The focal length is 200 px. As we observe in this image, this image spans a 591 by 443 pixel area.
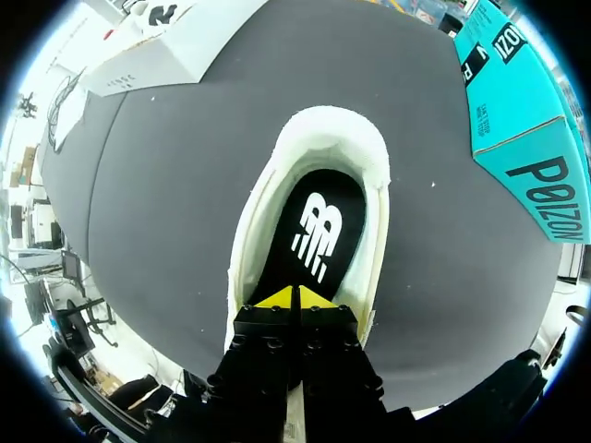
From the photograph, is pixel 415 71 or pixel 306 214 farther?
pixel 415 71

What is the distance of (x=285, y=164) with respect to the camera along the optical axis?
93mm

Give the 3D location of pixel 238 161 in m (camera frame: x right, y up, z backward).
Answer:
(-0.058, 0.057, -0.184)

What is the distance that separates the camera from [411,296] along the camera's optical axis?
0.552 ft

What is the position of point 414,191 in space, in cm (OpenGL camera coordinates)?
(11.7, 2.6, -16.9)

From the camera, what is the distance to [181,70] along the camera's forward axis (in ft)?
0.52

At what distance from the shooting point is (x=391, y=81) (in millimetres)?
169

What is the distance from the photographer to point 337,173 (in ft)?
0.39

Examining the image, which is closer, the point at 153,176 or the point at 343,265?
the point at 343,265

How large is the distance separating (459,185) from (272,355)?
23.6 centimetres

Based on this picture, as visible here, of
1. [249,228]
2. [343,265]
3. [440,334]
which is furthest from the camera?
[440,334]

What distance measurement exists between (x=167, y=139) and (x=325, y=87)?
0.20 m

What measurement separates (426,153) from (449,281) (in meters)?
0.14

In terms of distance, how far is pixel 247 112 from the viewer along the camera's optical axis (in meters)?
0.18

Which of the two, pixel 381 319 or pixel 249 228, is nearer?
pixel 249 228

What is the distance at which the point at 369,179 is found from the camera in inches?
3.35

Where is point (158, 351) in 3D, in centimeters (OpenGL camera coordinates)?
(-22.5, -21.7, -20.0)

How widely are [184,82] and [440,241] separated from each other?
1.222 feet

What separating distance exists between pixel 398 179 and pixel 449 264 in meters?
0.11

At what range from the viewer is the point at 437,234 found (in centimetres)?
16.6

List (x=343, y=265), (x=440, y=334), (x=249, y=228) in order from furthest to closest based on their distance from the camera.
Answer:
(x=440, y=334) → (x=343, y=265) → (x=249, y=228)

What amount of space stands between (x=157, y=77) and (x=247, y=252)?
287 millimetres

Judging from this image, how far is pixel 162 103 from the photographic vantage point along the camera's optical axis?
196 millimetres
